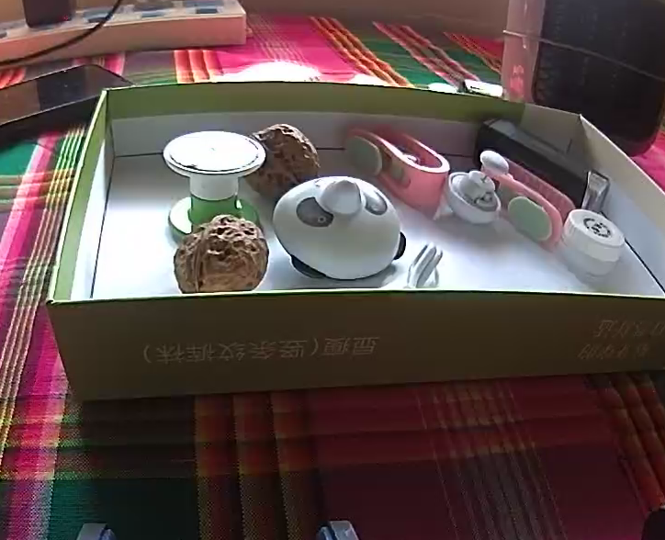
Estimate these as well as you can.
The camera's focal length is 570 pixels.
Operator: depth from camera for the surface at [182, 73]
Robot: around 344 mm
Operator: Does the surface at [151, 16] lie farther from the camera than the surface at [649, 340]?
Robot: yep
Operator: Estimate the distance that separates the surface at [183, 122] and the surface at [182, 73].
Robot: around 122 mm
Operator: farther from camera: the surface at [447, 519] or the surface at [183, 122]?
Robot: the surface at [183, 122]
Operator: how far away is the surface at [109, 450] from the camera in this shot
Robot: around 130 mm
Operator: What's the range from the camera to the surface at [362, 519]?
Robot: around 126 mm
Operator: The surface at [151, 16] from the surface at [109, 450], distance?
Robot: around 367 mm
